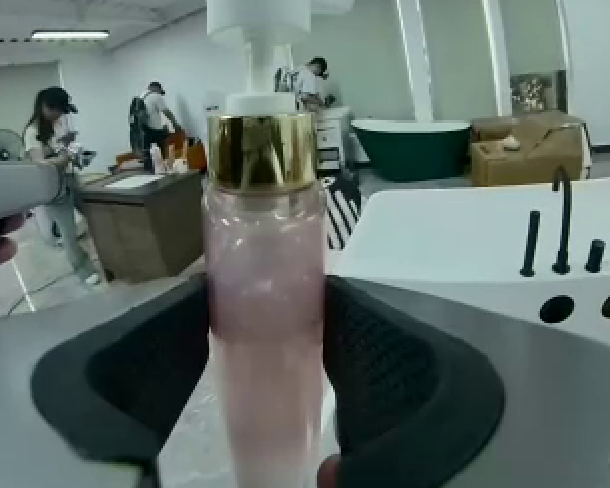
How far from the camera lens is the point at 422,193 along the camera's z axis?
1.41m

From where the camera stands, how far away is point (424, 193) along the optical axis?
1.41 meters

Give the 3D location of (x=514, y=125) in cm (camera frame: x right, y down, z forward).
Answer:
(180.3, -85.7, 219.0)

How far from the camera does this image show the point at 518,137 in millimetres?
2038

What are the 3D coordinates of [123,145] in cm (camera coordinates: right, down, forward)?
(-353.5, -170.9, 504.8)

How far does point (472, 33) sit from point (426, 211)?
2722 mm

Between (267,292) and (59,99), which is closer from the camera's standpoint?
(267,292)

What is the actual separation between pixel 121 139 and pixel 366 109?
15.342ft

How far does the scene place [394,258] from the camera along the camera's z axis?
1.08 m

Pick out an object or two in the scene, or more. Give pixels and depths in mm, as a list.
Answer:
- pink pump bottle [263, 286]: 103 mm

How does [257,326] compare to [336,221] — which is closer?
[257,326]

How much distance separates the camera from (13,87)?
10.492ft

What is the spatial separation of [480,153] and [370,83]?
1.77 m

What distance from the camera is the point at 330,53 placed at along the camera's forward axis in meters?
3.21

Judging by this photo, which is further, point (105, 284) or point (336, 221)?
point (105, 284)

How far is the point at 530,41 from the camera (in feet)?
7.77

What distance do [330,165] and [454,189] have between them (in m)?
2.15

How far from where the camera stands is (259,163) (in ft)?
0.29
